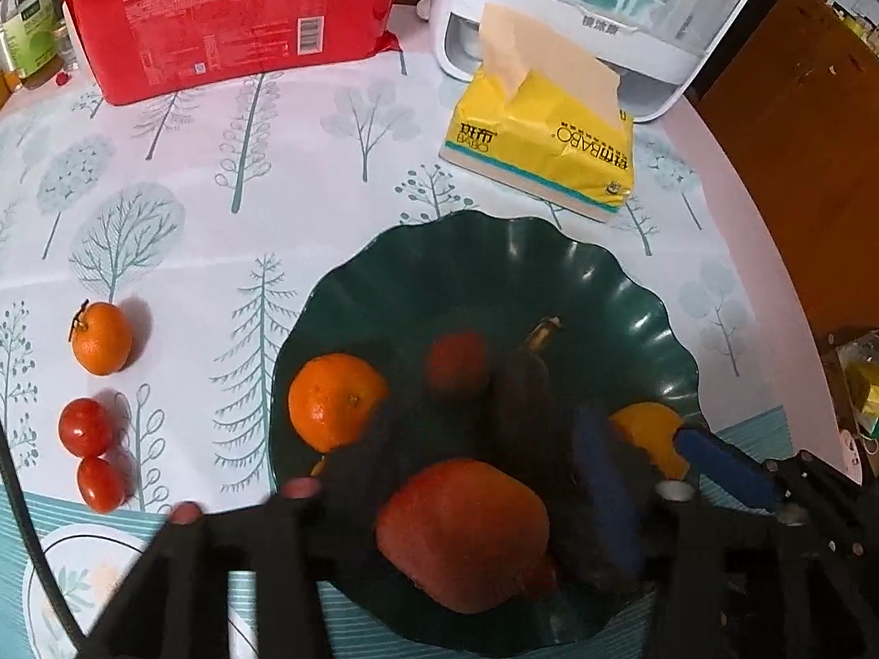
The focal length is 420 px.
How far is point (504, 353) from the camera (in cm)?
21.1
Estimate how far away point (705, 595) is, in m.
0.050
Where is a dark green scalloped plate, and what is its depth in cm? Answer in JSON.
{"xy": [621, 280], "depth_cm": 25.3}
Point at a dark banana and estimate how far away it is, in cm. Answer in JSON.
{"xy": [527, 388], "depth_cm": 19.4}
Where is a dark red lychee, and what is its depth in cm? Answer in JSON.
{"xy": [457, 361], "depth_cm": 19.7}
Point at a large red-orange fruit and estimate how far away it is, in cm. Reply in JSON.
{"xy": [463, 533], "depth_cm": 13.0}
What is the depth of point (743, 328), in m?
0.305
